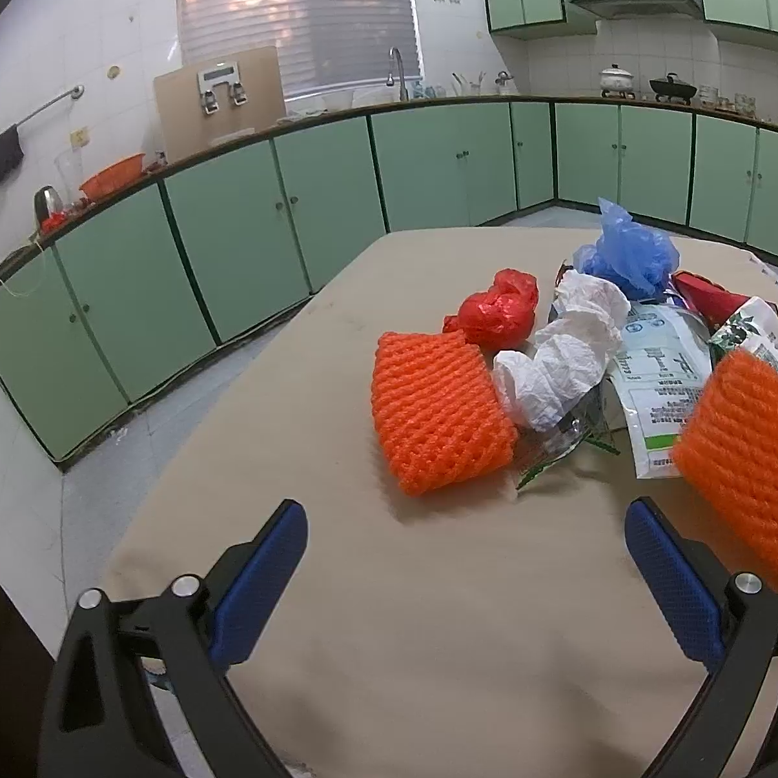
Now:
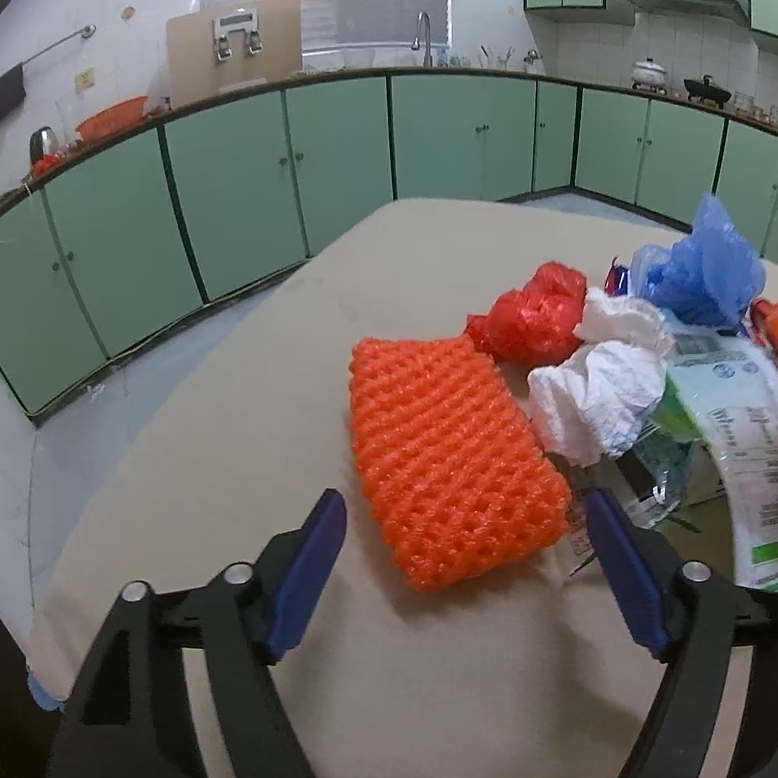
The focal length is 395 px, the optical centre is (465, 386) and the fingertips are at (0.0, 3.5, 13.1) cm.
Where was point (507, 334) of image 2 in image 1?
[470, 324]
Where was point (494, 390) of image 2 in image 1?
[472, 366]
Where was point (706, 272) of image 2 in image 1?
[610, 258]
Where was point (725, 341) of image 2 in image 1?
[642, 308]
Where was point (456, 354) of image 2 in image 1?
[451, 343]
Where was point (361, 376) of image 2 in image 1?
[381, 355]
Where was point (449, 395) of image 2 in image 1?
[440, 369]
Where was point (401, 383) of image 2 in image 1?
[408, 360]
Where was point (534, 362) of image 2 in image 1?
[494, 342]
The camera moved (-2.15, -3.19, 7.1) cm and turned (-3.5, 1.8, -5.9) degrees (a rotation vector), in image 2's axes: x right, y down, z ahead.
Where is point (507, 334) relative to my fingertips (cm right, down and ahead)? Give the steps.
Same point in image 1: (470, 324)
Lens distortion: small
Without the rotation = (470, 324) rotated by (3.5, -1.8, 5.9) degrees = (465, 299)
Disparity in x = 465 − 507 = -42 px
Pixels from centre = 465 − 465 = 0 px
Depth = (focal length × move right − pixels from centre × move ahead) / disparity = (395 × (-2.15) − 0 × 7.1) / (-42) = (-849.25 − 0) / (-42) = -849.25 / (-42) = 20.2 cm
Right of the camera = (x − centre x) × depth / focal length = (507 − 465) × 20.2 / 395 = 2.1 cm
Down from the camera = (y − centre y) × depth / focal length = (334 − 386) × 20.2 / 395 = -2.7 cm
Offset = (right, down, depth) − fingertips = (2.1, -2.7, 20.2) − (0.0, 3.5, 13.1) = (2.1, -6.2, 7.1) cm
Between the fingers? no
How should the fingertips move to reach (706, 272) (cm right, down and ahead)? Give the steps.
Same point in image 1: (610, 258)
Lens distortion: too large to triangulate
Depth ≈ 16.1 cm
Right of the camera ≈ 11.7 cm
Down from the camera ≈ -5.6 cm
Offset = (right, down, depth) − fingertips = (11.7, -5.6, 16.1) − (0.0, 3.5, 13.1) = (11.7, -9.1, 3.0) cm
Between the fingers? no
